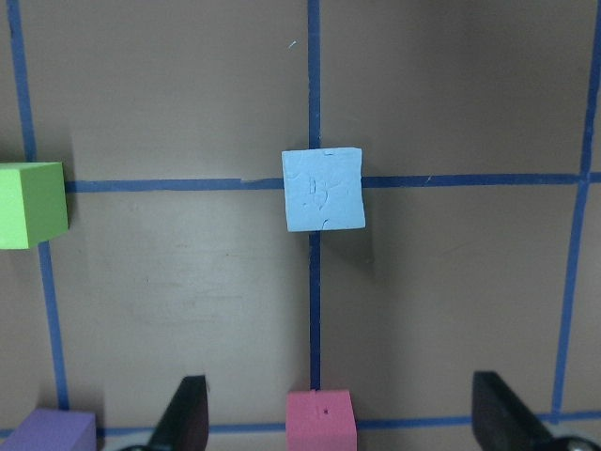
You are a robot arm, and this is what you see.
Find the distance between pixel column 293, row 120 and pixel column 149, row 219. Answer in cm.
That's roughly 15.1 cm.
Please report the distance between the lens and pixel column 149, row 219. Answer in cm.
Maybe 38.1 cm.
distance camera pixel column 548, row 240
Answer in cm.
Pixel column 548, row 240 sits about 39.7 cm away.
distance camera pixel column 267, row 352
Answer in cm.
41.0 cm from the camera.
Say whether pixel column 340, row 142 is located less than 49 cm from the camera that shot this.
Yes.
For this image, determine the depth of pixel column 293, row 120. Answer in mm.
The camera is 368 mm from pixel column 293, row 120.
